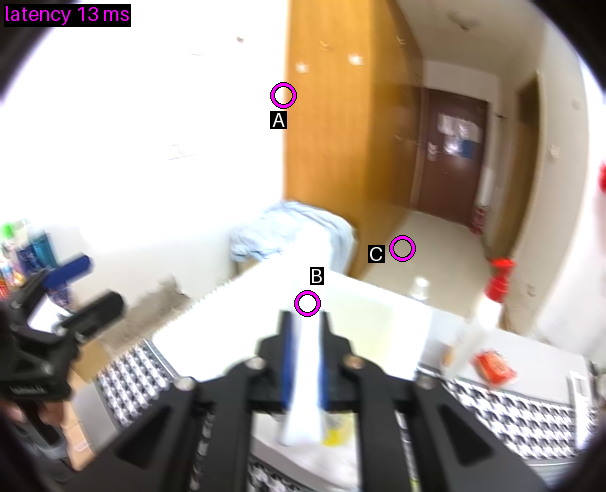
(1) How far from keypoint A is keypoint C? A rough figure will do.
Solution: 72 inches
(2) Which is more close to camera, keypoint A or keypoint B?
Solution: keypoint B
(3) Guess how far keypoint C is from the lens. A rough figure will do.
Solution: 90 inches
